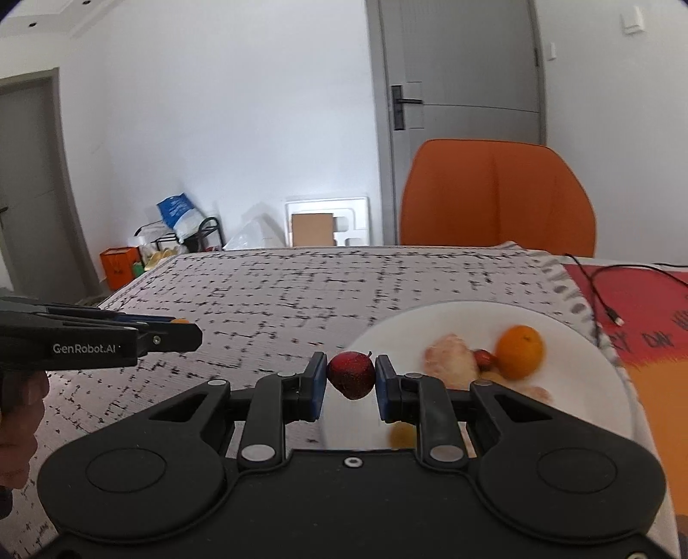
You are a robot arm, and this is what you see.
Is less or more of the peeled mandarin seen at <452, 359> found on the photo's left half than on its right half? less
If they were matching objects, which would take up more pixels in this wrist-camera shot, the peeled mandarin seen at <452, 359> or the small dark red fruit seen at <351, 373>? the small dark red fruit
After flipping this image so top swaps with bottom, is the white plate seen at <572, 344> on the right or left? right
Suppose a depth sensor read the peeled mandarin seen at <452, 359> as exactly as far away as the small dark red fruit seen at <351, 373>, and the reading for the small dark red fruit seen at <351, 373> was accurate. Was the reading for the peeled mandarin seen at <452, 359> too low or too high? too low
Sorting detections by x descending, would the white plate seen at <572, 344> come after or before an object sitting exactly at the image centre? before
